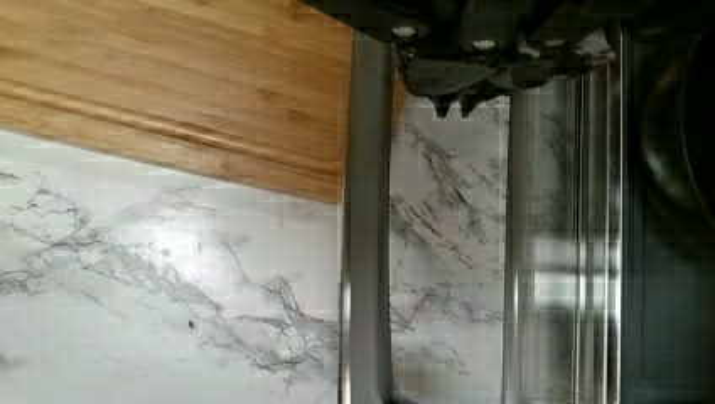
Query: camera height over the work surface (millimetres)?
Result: 314mm.
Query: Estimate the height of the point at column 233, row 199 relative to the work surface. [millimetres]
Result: 0mm.
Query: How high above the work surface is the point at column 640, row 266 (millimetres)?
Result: 47mm.
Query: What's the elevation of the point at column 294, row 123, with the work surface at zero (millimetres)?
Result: 20mm.
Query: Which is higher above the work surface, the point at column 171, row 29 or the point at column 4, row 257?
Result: The point at column 171, row 29.
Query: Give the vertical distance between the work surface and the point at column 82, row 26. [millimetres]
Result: 20mm.
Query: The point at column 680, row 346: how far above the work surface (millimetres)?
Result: 38mm.
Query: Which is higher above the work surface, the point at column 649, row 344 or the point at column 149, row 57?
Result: The point at column 649, row 344.
